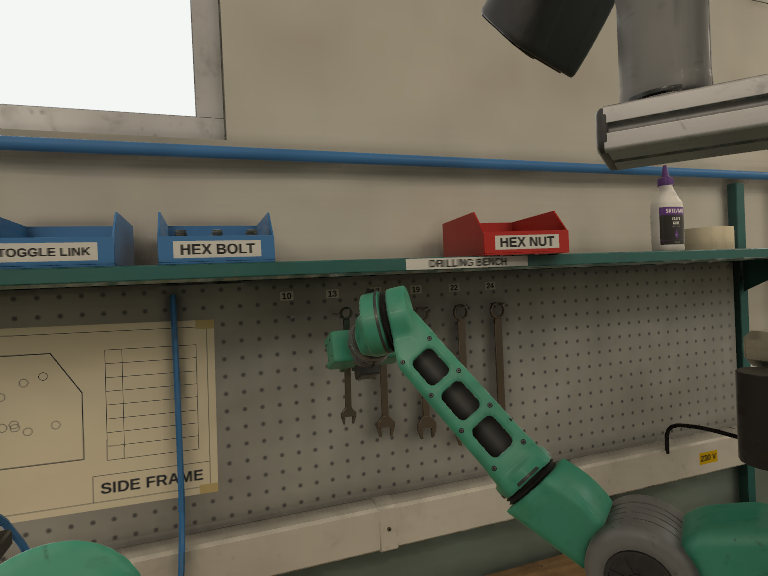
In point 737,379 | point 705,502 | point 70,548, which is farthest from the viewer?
point 705,502

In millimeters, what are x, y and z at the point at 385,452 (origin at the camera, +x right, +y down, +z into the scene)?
(3, 319, 972)

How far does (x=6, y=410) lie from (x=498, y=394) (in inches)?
33.57

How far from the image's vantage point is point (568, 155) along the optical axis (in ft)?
3.755

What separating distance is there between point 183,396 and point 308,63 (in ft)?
2.112

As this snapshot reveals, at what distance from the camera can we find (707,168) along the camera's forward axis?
1.294 meters

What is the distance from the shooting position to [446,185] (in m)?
1.039

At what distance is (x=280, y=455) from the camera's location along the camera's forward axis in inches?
35.58

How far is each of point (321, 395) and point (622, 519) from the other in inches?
22.04

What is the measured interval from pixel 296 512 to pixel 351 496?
0.105m

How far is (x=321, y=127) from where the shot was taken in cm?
95.0

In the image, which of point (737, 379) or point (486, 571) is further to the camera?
point (486, 571)

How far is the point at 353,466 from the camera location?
3.117ft

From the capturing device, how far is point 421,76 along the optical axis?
102.1 cm

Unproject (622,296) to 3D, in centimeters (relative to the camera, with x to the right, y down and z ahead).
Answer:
(55.8, 2.0, 117.4)

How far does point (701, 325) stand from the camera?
1260 mm

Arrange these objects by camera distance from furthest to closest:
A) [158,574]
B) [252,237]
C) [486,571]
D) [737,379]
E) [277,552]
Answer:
[486,571] > [737,379] > [277,552] > [158,574] > [252,237]

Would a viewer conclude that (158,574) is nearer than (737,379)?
Yes

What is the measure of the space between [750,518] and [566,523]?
0.159 metres

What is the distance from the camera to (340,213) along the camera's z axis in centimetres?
96.2

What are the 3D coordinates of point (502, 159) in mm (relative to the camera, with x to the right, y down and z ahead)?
(246, -267, 1043)

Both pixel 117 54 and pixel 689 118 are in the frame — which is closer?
pixel 689 118

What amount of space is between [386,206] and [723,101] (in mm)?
777
